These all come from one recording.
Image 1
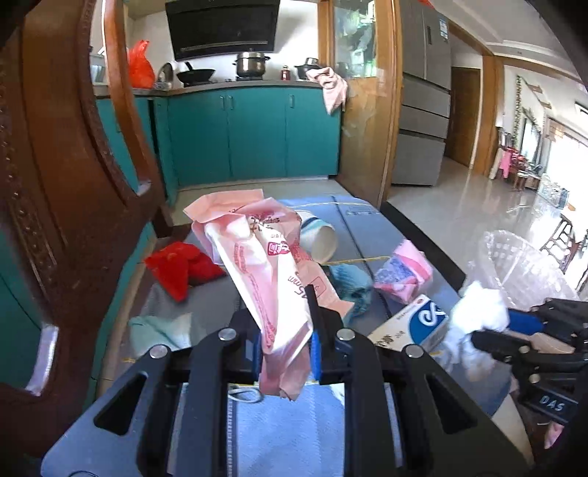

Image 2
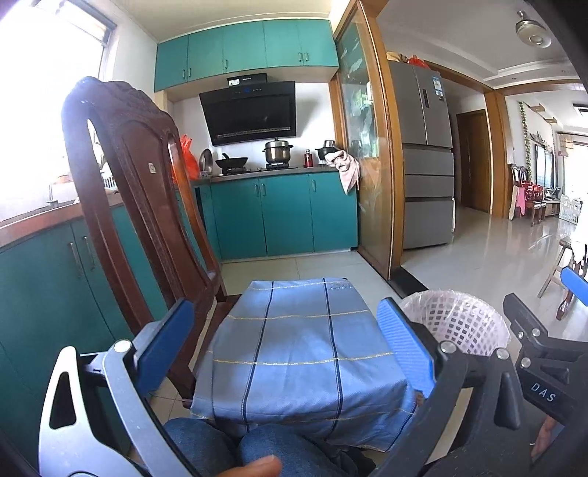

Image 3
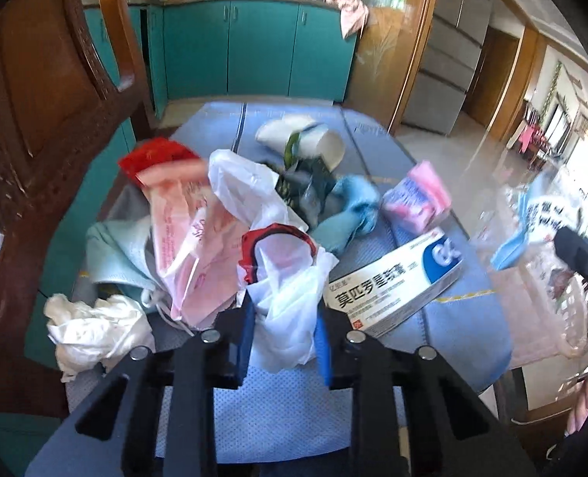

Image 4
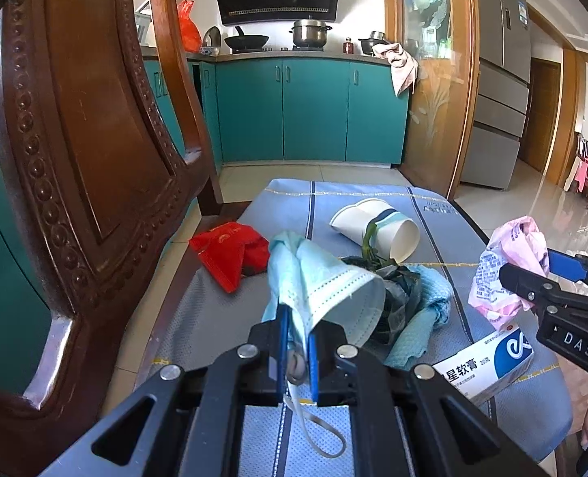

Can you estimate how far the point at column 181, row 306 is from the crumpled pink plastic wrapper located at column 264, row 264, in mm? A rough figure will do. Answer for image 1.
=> Roughly 172 mm.
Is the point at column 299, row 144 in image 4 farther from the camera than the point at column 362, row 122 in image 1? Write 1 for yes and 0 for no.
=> 1
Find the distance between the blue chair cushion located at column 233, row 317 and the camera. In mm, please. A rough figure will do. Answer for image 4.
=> Roughly 212 mm.
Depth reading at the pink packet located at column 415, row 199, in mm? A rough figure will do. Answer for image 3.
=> Roughly 185 mm.
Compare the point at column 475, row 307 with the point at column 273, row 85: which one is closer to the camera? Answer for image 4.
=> The point at column 475, row 307.
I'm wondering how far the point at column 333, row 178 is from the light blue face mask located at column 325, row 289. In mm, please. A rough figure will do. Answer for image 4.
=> Roughly 1463 mm.
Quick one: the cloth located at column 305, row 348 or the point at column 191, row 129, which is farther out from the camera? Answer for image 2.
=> The point at column 191, row 129.
